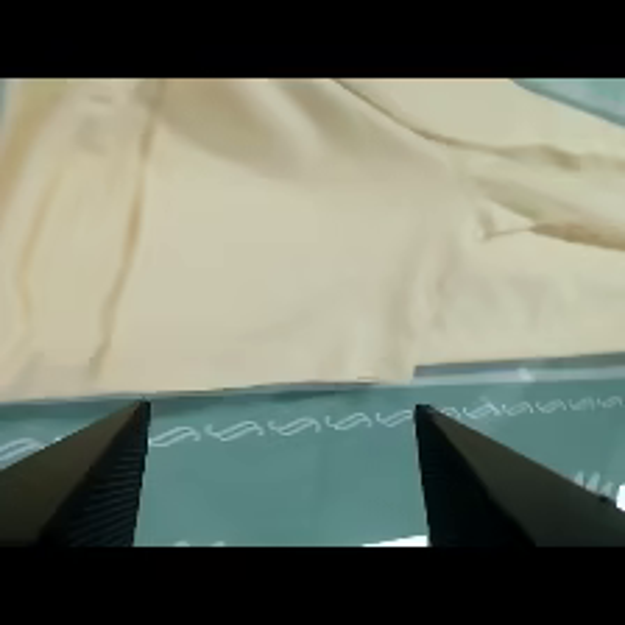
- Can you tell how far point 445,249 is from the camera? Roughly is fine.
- 39 cm
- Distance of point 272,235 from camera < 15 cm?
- no
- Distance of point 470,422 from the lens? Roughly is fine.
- 42 cm
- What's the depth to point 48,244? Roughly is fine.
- 27 cm
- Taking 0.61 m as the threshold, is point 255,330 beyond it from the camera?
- no
